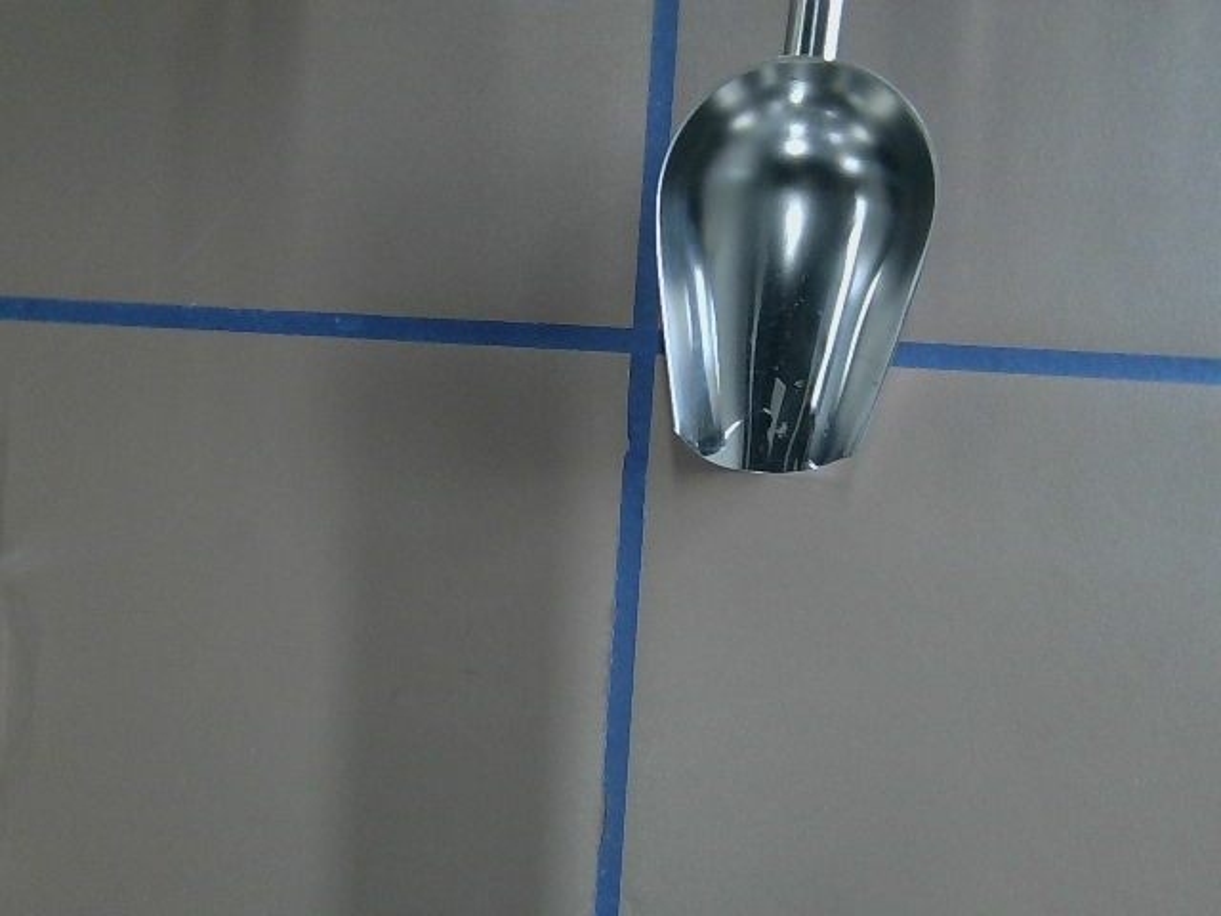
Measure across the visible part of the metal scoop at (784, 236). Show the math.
True span ~ 9.5 cm
Opposite edges: (657, 236), (928, 236)
Span in the image = 928 - 657 = 271 px
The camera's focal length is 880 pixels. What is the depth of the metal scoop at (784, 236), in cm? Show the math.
Depth = focal length * true span / span in the image = 880 * 9.5 / 271 = 30.8 cm
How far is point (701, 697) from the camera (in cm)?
35.5
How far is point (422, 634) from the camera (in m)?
0.36
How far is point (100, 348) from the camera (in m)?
0.37
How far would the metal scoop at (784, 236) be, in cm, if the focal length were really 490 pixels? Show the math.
Depth = focal length * true span / span in the image = 490 * 9.5 / 271 = 17.2 cm
